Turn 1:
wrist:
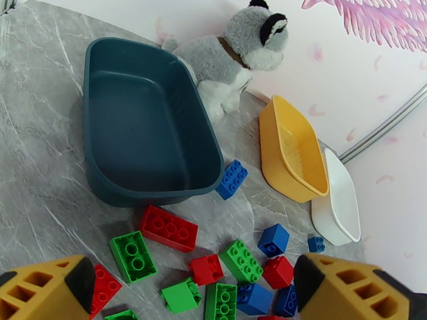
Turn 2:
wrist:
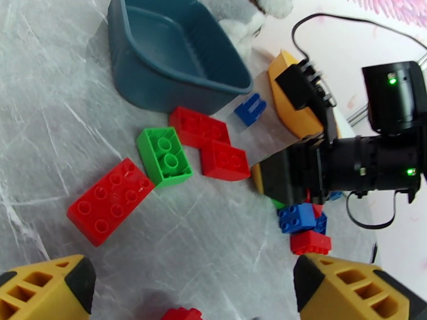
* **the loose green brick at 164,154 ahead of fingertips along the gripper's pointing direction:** 12.0 cm
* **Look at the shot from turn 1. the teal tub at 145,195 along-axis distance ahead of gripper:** 10.9 cm
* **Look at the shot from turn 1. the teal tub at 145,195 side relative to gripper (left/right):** left
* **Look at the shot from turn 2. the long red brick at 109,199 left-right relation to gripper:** left
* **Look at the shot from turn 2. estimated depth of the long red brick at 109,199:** 15.3 cm
